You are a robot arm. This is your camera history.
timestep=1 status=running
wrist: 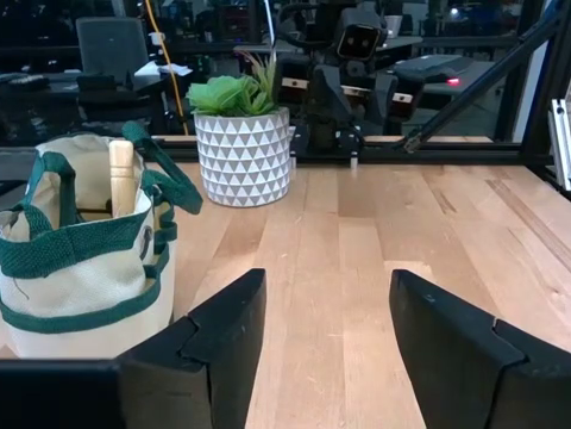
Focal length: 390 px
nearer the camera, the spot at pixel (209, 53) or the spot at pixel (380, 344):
spot at pixel (380, 344)
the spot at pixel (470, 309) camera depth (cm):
7.7
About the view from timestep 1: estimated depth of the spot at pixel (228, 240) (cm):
47.2
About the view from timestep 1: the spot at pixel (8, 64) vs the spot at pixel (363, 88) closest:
spot at pixel (363, 88)
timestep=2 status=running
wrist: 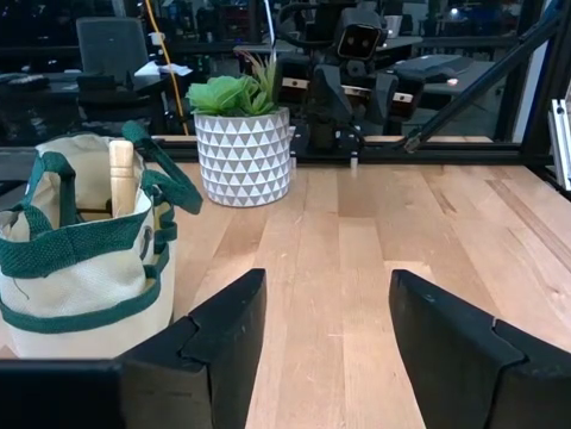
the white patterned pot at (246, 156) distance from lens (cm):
51.4
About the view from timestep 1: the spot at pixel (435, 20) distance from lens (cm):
329.7
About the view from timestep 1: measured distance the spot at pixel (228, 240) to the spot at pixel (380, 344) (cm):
22.8
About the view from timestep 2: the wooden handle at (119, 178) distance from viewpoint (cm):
26.6
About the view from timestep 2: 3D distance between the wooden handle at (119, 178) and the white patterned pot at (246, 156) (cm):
26.0
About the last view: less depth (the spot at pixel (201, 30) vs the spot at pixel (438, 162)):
spot at pixel (438, 162)
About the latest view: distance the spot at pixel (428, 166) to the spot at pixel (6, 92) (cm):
212.0
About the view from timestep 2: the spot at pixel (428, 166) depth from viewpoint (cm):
68.9
